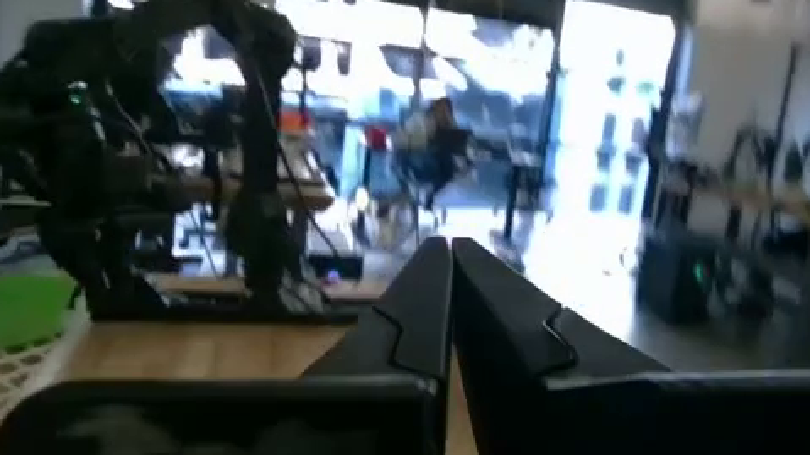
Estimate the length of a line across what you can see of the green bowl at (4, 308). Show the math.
Real span ≈ 8.0 cm
Edge pixels: (8, 275), (11, 346)
Apparent span = √((11 - 8)² + (346 - 275)²) = 71 px
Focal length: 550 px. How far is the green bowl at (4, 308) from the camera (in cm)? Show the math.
Depth = focal length · real span / apparent span = 550 · 8.0 / 71 = 62.0 cm
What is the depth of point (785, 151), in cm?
371.5
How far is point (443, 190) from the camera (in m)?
4.546
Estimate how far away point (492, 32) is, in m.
4.563
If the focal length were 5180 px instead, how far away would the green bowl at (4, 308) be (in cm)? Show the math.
Depth = focal length · real span / apparent span = 5180 · 8.0 / 71 = 583.7 cm
